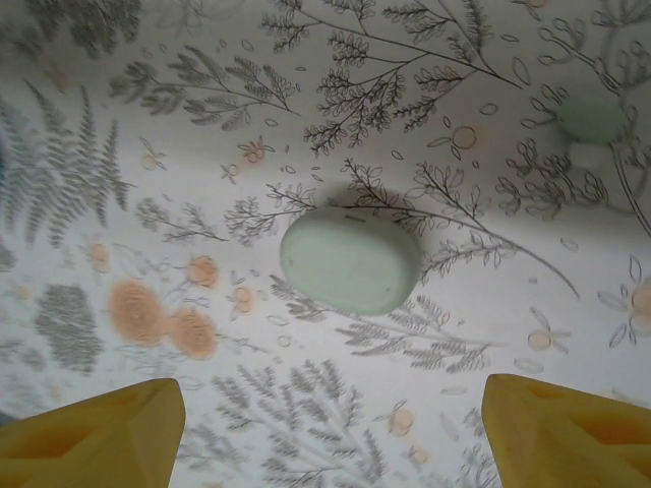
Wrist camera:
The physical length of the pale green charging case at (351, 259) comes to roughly 5.8 centimetres.
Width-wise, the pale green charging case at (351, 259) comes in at 4.1 centimetres.
